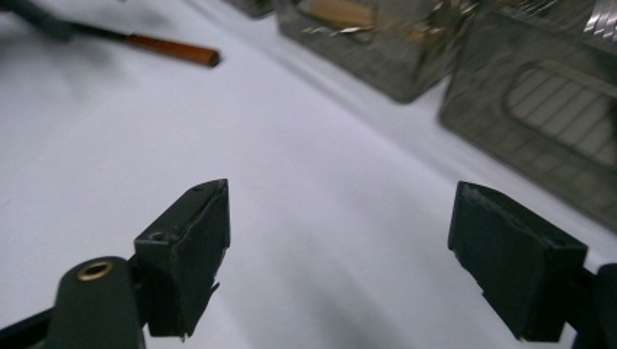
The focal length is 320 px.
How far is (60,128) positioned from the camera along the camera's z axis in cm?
23.1

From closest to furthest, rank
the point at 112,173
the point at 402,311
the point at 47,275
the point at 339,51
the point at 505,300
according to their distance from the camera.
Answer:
the point at 505,300 → the point at 402,311 → the point at 47,275 → the point at 112,173 → the point at 339,51

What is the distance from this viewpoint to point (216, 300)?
5.81 inches

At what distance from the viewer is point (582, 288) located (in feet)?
0.20

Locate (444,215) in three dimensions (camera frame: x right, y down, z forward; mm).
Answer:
(71, 22, 165)

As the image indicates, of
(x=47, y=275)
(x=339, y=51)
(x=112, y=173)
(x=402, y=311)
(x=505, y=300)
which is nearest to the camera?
(x=505, y=300)

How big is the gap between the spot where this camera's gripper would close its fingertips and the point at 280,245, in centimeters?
6.2

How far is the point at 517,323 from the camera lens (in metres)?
0.07

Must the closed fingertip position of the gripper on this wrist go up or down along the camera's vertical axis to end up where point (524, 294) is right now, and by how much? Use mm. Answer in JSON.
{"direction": "down", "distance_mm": 20}

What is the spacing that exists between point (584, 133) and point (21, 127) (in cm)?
38.3

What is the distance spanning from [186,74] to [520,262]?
260 millimetres

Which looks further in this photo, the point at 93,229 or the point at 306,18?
the point at 306,18

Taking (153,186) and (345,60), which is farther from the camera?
(345,60)

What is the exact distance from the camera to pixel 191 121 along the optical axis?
0.737 ft

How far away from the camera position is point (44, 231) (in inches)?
6.99

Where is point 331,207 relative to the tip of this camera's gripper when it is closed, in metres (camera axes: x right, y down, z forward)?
(0.004, 0.011, 0.061)

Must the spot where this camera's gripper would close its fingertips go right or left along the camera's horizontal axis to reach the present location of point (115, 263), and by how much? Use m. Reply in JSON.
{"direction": "left", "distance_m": 0.047}

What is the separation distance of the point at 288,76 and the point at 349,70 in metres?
0.05

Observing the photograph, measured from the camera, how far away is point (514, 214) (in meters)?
0.07

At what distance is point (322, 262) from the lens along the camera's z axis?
155mm

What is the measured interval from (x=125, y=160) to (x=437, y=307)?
0.20 metres

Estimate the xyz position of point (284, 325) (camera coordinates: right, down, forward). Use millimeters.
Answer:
(-10, 66, 139)

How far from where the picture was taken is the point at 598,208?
0.503ft

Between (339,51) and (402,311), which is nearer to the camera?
(402,311)

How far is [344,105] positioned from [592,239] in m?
0.15

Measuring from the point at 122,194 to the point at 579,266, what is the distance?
20.9cm

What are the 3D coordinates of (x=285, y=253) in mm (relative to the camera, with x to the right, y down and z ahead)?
(-11, 40, 159)
